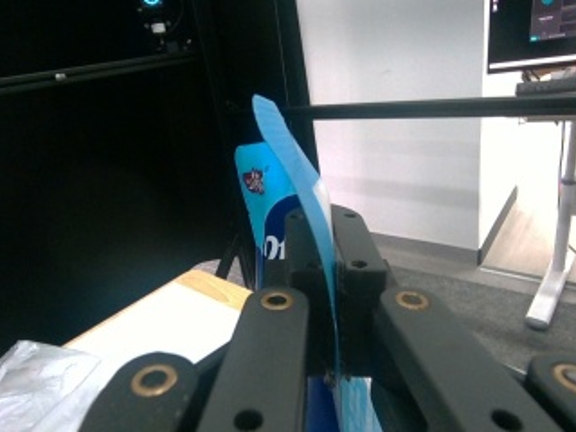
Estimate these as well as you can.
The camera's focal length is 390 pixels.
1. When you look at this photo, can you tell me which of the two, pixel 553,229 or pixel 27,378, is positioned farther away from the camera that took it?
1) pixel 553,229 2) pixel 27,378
1
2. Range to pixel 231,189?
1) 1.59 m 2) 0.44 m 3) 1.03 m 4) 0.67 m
1
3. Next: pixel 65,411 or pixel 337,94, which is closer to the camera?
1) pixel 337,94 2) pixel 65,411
2
